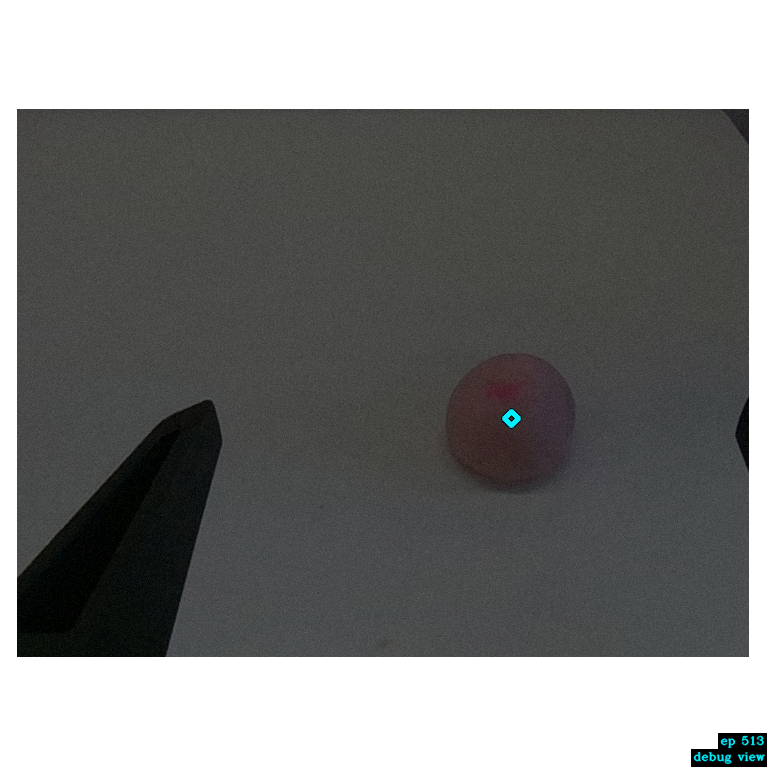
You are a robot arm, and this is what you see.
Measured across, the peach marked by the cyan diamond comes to 57 millimeters.
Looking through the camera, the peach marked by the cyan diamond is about 284 millimeters away.
